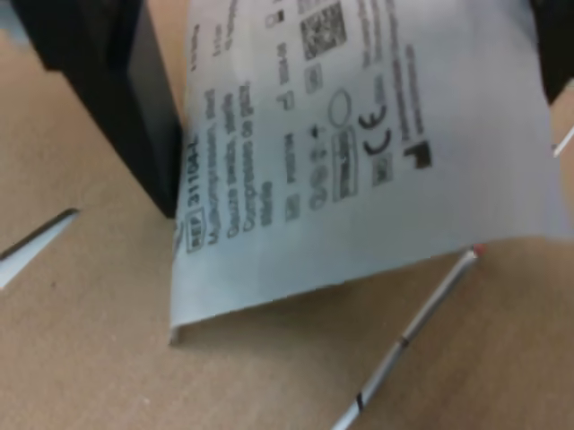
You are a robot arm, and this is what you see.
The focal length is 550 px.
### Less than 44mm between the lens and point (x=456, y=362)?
no

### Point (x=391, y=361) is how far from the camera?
About 111mm.

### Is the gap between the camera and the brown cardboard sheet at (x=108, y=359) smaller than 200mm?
yes

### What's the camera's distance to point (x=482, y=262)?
Roughly 118mm from the viewpoint.

